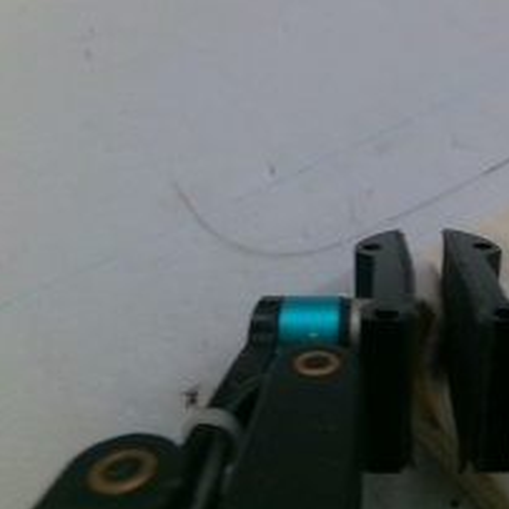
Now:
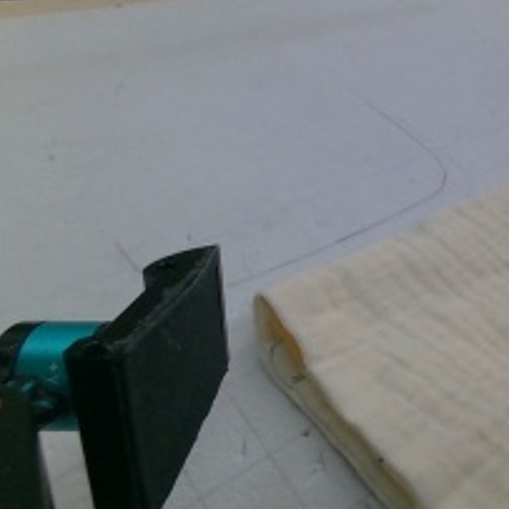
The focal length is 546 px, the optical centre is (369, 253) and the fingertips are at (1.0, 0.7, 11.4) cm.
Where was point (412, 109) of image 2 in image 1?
out of view
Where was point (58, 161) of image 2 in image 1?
[98, 60]
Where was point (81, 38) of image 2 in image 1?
out of view
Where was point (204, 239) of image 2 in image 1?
[294, 173]
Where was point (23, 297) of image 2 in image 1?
[52, 268]
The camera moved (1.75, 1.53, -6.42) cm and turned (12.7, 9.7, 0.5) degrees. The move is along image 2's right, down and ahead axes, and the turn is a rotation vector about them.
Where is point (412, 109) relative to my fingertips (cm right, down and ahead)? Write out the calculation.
Match in image 1: out of view, so can't triangulate
Depth by eye ≈ 28.8 cm
Right of the camera = (x − centre x) × depth ÷ focal length = (412 − 369) × 28.8 ÷ 546 = 2.3 cm
Down from the camera = (y − centre y) × depth ÷ focal length = (109 − 253) × 28.8 ÷ 546 = -7.6 cm
Offset = (right, down, depth) − fingertips = (2.3, -7.6, 28.8) − (1.0, 0.7, 11.4) = (1.3, -8.3, 17.4) cm
Between the fingers? no
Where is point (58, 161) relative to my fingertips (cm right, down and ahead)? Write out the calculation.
Match in image 1: (98, 60)
Lens distortion: small
Without the rotation = (98, 60) rotated by (-12.7, -9.7, -0.5) degrees = (-11, 179)
Parallax in x = -11 − 58 = -69 px
Pixels from centre = -11 − 369 = -380 px
Depth = (focal length × move right − pixels from centre × move ahead) ÷ parallax = (546 × 1.75 − (-380) × (-6.42)) ÷ (-69) = (955.5 − 2439.6) ÷ (-69) = -1484.1 ÷ (-69) = 21.5 cm
Right of the camera = (x − centre x) × depth ÷ focal length = (58 − 369) × 21.5 ÷ 546 = -12.2 cm
Down from the camera = (y − centre y) × depth ÷ focal length = (161 − 253) × 21.5 ÷ 546 = -3.6 cm
Offset = (right, down, depth) − fingertips = (-12.2, -3.6, 21.5) − (1.0, 0.7, 11.4) = (-13.2, -4.3, 10.1) cm
Between the fingers? no
